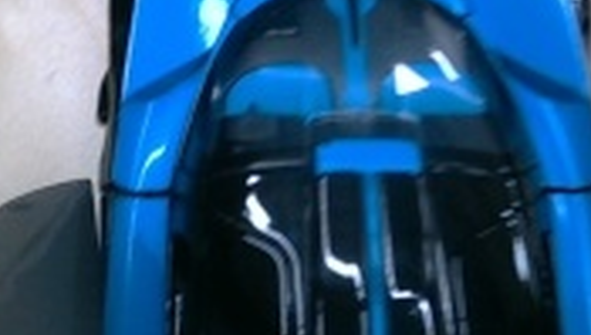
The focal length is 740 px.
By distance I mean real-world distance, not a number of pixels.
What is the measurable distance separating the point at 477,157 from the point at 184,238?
0.035 m

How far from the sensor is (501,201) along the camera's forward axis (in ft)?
0.241

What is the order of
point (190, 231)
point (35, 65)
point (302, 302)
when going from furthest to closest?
1. point (35, 65)
2. point (190, 231)
3. point (302, 302)

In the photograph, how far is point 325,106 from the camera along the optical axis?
92 mm

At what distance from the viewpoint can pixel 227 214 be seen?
0.258ft

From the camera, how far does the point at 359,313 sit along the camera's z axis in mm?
65

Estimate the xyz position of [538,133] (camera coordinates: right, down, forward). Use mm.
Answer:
(31, -4, 93)

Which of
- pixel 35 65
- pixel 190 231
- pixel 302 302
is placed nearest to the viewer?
pixel 302 302

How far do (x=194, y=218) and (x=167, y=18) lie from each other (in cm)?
2.9

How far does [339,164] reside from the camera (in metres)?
0.070

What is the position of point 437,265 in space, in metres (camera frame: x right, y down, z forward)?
(0.013, 0.009, 0.068)

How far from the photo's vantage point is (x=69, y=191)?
3.34 inches

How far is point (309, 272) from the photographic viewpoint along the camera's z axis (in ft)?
0.223

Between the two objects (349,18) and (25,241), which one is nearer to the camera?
(25,241)

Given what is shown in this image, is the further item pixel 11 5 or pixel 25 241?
pixel 11 5

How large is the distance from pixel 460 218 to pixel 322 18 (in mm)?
40

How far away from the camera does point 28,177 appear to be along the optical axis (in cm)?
11.7

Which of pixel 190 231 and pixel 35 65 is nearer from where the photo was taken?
pixel 190 231

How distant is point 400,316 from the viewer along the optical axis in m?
0.065

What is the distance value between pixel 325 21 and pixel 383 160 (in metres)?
0.035

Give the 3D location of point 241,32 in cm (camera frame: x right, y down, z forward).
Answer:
(-0.7, -1.8, 9.9)

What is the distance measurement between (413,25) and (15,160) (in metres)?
0.066
